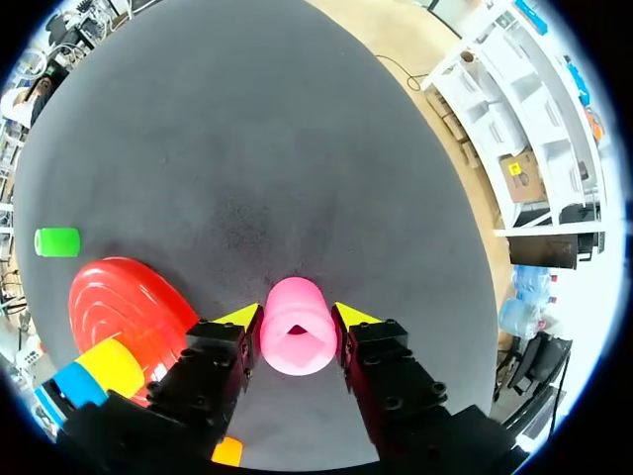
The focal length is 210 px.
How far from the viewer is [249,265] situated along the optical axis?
13.2 centimetres

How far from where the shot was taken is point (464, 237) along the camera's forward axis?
149mm

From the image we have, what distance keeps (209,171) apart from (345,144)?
99mm

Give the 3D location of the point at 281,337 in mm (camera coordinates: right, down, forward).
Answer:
(-9, 44, 78)

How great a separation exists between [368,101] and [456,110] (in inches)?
46.91

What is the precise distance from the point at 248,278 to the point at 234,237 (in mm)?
28

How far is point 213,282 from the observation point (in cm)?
12.9

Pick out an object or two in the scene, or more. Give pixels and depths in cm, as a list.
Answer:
- pink cylinder (295, 341): 8.1 cm

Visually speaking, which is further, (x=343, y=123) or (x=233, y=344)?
(x=343, y=123)

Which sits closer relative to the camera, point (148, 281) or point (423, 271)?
point (148, 281)

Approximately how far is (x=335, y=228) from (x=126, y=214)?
16.6 centimetres

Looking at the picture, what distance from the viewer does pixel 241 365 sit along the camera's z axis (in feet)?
0.219

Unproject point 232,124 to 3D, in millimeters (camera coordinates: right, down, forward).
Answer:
(-53, -79, 134)

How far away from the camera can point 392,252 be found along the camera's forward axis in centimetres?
14.1

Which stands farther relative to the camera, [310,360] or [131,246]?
[131,246]

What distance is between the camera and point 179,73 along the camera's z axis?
0.129 metres

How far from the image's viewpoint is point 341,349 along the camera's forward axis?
3.15 inches

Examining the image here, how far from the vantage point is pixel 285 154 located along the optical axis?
5.37 inches
